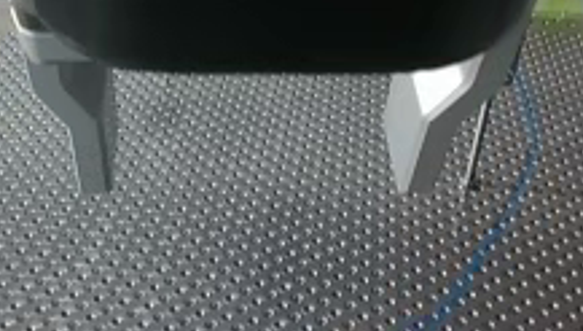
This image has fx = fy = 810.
Question: The surface at x=149, y=87 and the surface at x=165, y=165: distance?
[A] 9.2 cm
[B] 24.2 cm
[C] 14.9 cm
Answer: [C] 14.9 cm

Question: Range to the surface at x=495, y=240?
[A] 70.9 cm
[B] 135.1 cm
Answer: [A] 70.9 cm

Question: How far into the scene is the surface at x=127, y=302, counting from the camera?
[A] 37.8 cm
[B] 23.2 cm
[C] 14.2 cm
[D] 61.7 cm
Answer: [D] 61.7 cm

